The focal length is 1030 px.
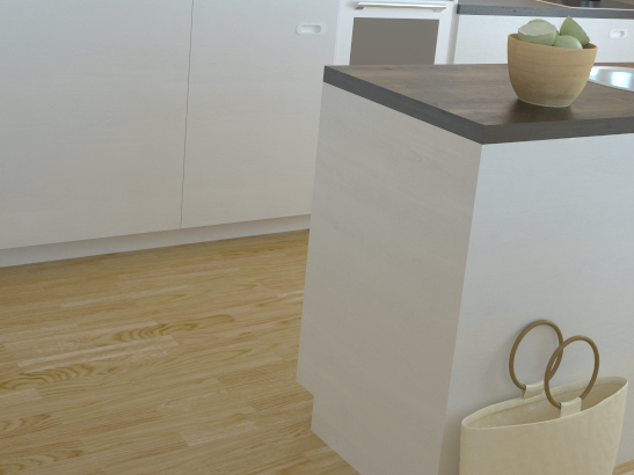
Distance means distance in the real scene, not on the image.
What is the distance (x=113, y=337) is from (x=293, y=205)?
1.12 meters

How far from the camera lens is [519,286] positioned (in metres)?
2.23

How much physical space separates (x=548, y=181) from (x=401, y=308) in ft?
1.46

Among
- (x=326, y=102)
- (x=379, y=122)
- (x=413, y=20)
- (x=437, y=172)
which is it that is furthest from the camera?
(x=413, y=20)

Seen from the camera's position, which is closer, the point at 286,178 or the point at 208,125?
the point at 208,125

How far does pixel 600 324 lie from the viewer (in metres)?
2.43

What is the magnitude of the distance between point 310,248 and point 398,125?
0.51m

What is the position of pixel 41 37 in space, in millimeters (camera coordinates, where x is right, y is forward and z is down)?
(-869, 3330, -636)

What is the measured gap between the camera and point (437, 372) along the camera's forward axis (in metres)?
2.24

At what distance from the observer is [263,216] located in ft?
13.1

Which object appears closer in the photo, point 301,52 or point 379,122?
point 379,122

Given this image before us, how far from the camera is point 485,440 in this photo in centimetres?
216

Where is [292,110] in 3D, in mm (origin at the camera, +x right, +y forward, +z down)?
(-91, 3916, -484)

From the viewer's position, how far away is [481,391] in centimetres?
227

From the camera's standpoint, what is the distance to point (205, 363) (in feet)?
10.0

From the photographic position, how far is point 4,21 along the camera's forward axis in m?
3.25

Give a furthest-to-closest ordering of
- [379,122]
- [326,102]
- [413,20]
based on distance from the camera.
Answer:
1. [413,20]
2. [326,102]
3. [379,122]

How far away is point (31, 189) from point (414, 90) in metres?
1.67

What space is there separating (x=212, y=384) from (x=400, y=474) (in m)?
0.73

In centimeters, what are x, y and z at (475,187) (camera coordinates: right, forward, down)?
(32, 206, -10)

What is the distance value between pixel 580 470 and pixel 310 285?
32.0 inches

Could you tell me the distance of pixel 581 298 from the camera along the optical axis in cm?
236
